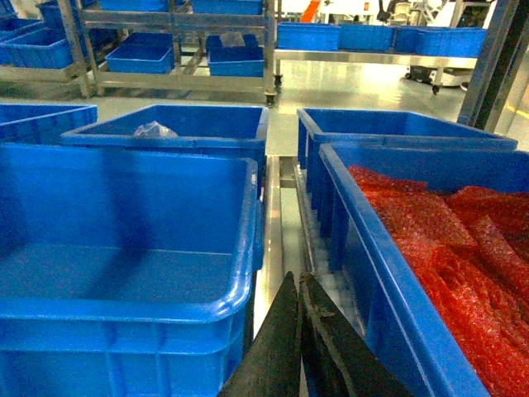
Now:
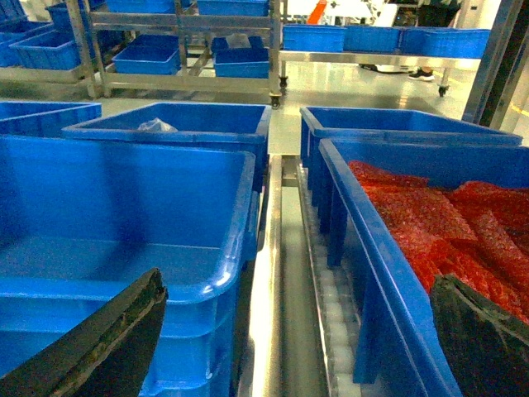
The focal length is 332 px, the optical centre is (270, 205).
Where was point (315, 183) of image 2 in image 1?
[314, 186]
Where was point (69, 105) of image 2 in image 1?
[66, 107]
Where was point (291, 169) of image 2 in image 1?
[288, 170]
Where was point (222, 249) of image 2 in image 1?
[233, 264]
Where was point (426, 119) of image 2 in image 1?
[421, 121]
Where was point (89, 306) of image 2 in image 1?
[107, 326]
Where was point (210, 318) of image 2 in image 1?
[225, 335]
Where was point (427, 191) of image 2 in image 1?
[426, 196]
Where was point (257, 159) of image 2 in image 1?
[259, 165]
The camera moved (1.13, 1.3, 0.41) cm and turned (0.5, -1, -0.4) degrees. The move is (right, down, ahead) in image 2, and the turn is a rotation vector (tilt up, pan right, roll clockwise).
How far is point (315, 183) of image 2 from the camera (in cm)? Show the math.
Same point in image 1: (314, 186)
Lens distortion: small
With the camera's turn undone = (314, 186) rotated by (-0.5, 1, 0.4) degrees = (320, 189)
Shift in y = 189 - 183 = 6 px, too small to triangulate
Depth ≈ 67.1 cm
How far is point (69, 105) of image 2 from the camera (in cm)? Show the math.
Same point in image 1: (66, 107)
Lens distortion: small
With the camera's turn undone = (66, 107) rotated by (-0.5, 1, 0.4) degrees = (75, 110)
Shift in x = 75 - 69 = 6 px, too small to triangulate
Depth ≈ 100.6 cm
